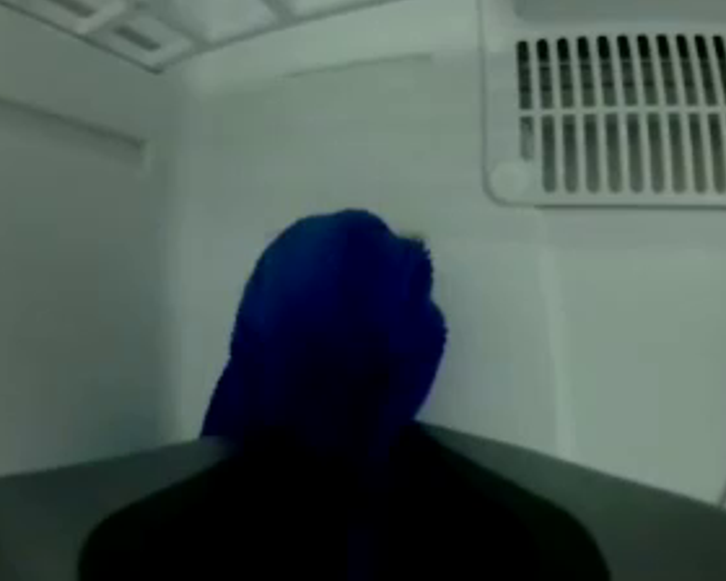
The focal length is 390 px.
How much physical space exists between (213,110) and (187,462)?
0.427ft

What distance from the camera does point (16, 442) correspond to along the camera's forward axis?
0.321ft

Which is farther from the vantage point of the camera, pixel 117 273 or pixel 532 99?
pixel 117 273

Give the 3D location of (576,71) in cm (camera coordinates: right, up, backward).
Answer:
(6.2, 6.1, -9.3)

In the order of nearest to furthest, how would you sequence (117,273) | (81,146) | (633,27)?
(633,27) → (81,146) → (117,273)

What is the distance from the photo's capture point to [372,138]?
0.119 metres

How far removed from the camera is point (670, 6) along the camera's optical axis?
7.7cm

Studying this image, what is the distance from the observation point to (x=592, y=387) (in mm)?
99

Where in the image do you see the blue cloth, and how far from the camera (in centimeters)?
(325, 322), 8.5 centimeters

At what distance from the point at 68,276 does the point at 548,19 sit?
173 millimetres

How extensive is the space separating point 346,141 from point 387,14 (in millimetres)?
48

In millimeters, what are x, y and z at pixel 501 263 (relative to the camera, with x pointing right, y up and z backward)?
(39, 7, -107)

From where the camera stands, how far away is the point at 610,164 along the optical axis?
3.69 inches

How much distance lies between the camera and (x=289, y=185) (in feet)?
0.427

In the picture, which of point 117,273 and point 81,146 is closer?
point 81,146

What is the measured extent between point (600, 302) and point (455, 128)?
0.065 m

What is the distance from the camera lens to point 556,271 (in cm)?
10.1

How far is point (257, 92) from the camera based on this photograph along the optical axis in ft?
0.440
